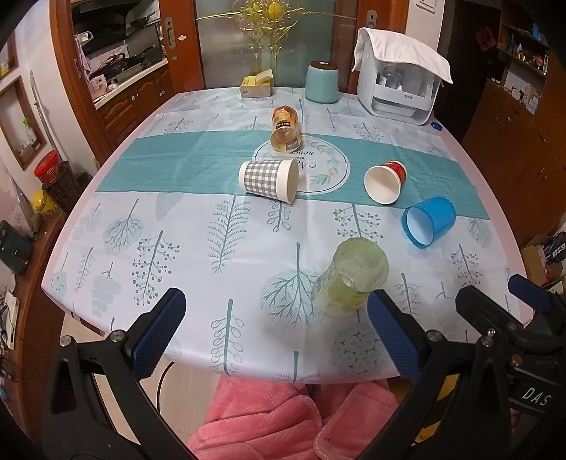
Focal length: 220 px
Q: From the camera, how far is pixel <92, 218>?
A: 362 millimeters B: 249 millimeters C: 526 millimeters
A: A
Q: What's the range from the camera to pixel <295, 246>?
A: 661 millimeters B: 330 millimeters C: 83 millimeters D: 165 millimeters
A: B
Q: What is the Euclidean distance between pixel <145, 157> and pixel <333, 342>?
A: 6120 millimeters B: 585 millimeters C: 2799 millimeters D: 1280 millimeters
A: B
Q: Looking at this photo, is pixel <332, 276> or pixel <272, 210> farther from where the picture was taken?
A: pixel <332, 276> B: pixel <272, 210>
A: B
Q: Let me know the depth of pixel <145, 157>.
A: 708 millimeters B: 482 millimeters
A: B
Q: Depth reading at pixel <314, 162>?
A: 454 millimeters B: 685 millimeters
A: A
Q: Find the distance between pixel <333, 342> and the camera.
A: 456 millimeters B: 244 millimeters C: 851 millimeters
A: B
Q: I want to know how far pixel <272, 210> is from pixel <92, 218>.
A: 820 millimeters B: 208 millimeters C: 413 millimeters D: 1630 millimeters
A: C
